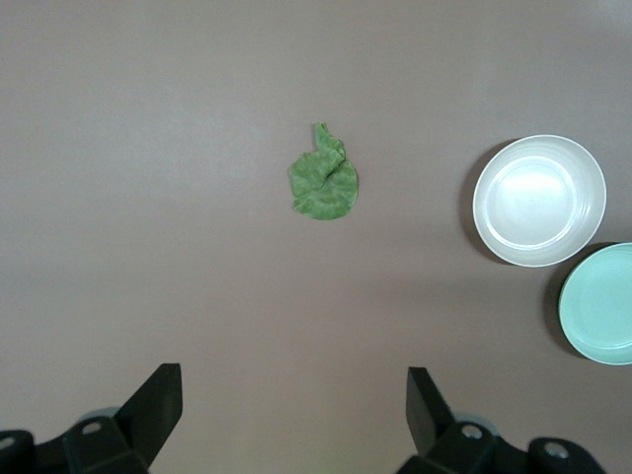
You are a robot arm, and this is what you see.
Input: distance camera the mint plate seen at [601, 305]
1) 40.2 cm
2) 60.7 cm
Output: 2) 60.7 cm
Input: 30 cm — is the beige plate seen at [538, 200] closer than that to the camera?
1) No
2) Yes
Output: 1) No
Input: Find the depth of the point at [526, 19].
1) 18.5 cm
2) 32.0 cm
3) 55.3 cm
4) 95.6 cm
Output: 3) 55.3 cm
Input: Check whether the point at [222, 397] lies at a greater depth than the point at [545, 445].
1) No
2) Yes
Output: 2) Yes
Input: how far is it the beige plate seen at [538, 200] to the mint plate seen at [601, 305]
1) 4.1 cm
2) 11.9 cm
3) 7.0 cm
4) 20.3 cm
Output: 4) 20.3 cm
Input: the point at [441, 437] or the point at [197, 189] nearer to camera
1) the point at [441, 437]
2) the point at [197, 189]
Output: 1) the point at [441, 437]
